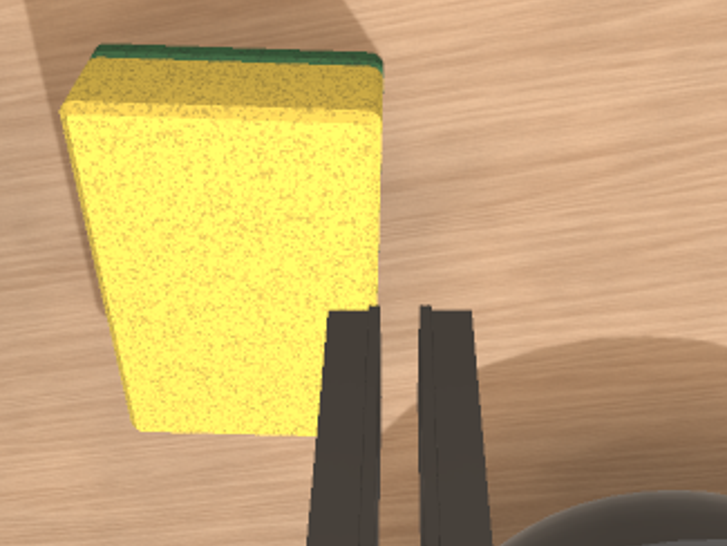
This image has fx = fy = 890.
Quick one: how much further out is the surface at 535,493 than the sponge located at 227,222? about 10.6 cm
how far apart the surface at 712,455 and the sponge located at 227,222 about 18.5 cm
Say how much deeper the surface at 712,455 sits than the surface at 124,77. about 9.9 cm
